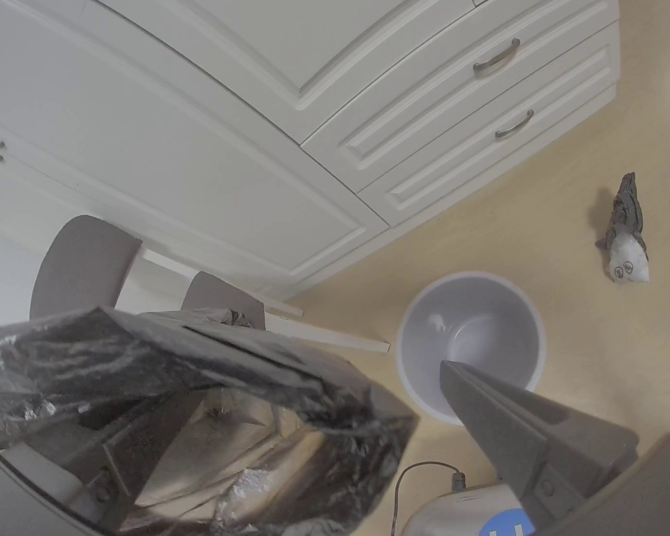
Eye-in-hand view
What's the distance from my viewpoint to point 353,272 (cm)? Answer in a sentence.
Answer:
Its depth is about 84.0 cm.
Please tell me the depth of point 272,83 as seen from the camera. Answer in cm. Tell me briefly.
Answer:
Looks like 32.7 cm.
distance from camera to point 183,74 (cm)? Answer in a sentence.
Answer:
I'd estimate 27.7 cm.
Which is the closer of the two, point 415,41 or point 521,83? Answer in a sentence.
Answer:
I'd say point 415,41.
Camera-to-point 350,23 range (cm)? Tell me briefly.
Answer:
Roughly 26.7 cm from the viewpoint.
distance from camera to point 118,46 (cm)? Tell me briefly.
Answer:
20.3 cm or so.
